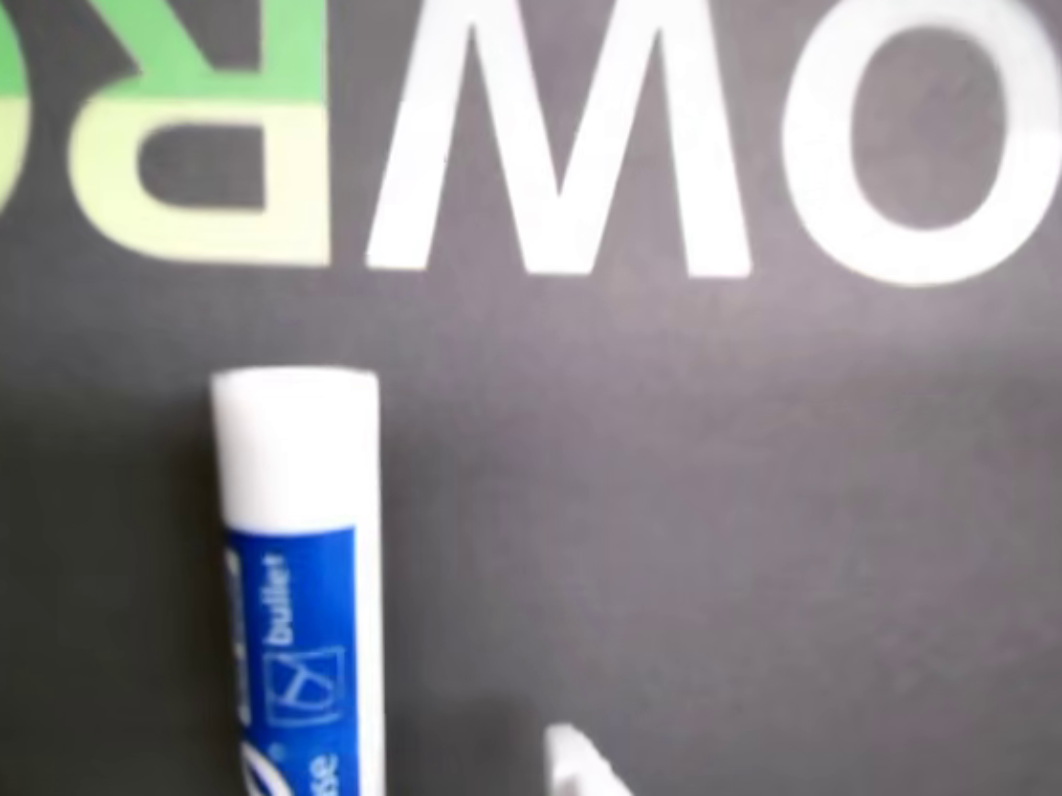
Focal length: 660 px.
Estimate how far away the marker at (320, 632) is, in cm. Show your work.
Physical span ≈ 1.7 cm
Endpoints: (235, 634), (382, 631)
Span in pixels = sqrt((382 - 235)^2 + (634 - 631)^2) = 147 px
Distance from the camera = focal length * physical span / span in pixels = 660 * 1.7 / 147 = 7.6 cm
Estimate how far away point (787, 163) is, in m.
0.089
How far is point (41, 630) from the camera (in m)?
0.097
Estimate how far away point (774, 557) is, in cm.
9.8
